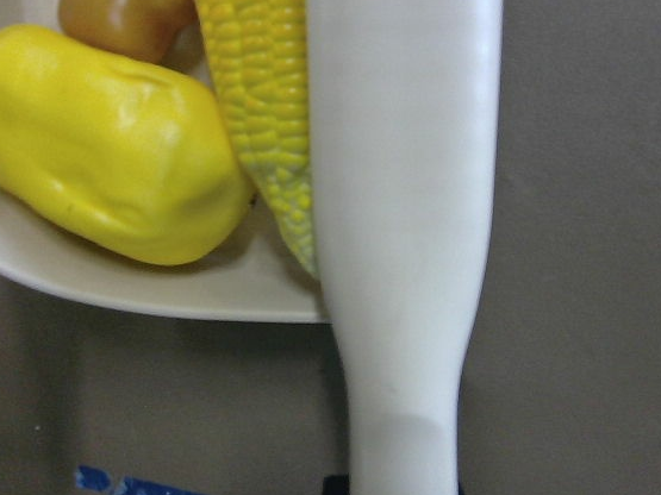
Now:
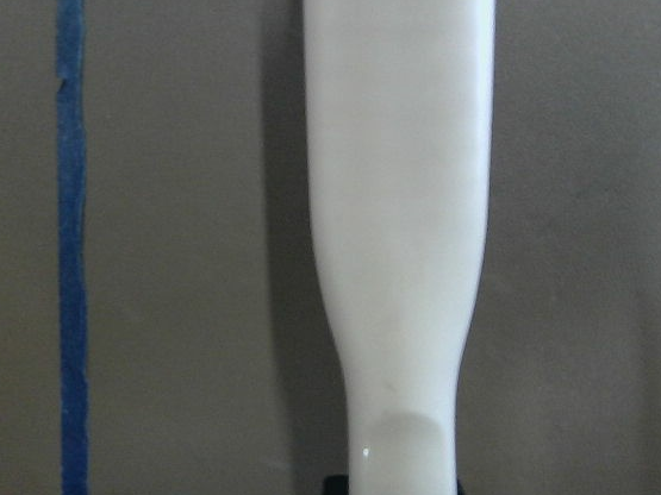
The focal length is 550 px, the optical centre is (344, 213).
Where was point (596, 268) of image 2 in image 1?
out of view
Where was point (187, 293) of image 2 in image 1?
[586, 164]
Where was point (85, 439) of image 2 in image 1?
hidden
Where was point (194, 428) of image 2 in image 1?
[585, 315]
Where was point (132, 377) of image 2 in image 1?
[515, 255]
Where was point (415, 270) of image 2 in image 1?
moved
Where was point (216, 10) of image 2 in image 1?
out of view
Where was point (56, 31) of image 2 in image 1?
out of view
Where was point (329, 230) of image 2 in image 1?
moved
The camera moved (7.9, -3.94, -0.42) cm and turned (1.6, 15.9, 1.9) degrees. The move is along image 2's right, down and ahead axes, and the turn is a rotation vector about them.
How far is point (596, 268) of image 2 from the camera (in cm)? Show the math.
In image 1: out of view, so can't triangulate
Estimated depth ≈ 18.1 cm
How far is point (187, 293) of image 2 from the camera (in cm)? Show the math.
In image 1: (586, 164)
Lens distortion: small
Corrected for the turn = (586, 164) rotated by (-1.6, -15.9, -1.9) degrees = (418, 178)
Disparity in x = 418 − 187 = 231 px
Pixels from centre = 418 − 344 = 74 px
Depth = (focal length × move right − pixels from centre × move ahead) / disparity = (550 × 7.9 − 74 × (-0.42)) / 231 = (4345 − (-31.08)) / 231 = 4376.08 / 231 = 18.9 cm
